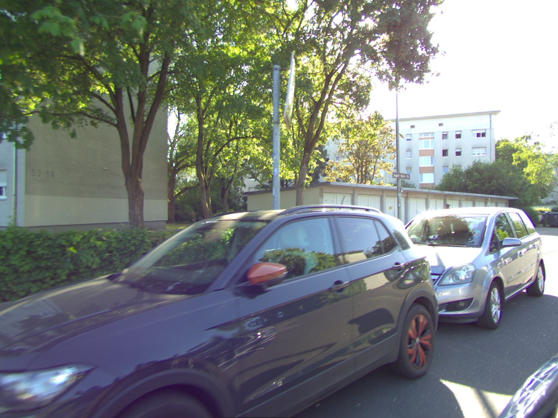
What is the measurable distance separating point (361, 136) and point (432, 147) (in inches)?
1901

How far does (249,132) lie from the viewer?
1527 centimetres

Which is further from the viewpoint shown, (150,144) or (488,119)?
(488,119)

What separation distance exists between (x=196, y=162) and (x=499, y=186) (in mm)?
34371

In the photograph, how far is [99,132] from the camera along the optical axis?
18.6m

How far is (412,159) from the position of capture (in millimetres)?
57349

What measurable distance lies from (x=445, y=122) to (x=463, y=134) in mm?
3173

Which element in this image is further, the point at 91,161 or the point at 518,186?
the point at 518,186

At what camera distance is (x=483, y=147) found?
179ft

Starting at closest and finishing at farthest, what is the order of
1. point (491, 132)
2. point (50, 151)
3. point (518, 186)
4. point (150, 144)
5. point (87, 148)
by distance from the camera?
point (50, 151), point (87, 148), point (150, 144), point (518, 186), point (491, 132)

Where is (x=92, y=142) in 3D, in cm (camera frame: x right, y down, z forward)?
(-1010, -343, 1815)

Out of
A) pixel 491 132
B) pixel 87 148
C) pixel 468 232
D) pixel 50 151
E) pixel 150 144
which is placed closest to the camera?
pixel 468 232

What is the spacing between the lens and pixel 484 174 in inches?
1496

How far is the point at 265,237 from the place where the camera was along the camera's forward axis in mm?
3286

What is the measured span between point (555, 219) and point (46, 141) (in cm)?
4074

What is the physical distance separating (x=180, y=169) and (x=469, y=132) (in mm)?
44072

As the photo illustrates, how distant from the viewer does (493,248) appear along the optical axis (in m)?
4.93

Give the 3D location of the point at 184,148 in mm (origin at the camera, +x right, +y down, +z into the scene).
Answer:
(-6390, -3899, 22991)

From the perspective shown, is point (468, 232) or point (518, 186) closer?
point (468, 232)

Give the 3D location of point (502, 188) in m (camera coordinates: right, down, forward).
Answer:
(23.27, -2.07, 37.38)

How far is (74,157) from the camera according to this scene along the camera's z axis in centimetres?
1704

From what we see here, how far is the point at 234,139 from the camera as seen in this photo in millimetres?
17488

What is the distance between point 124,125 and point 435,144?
53.9m
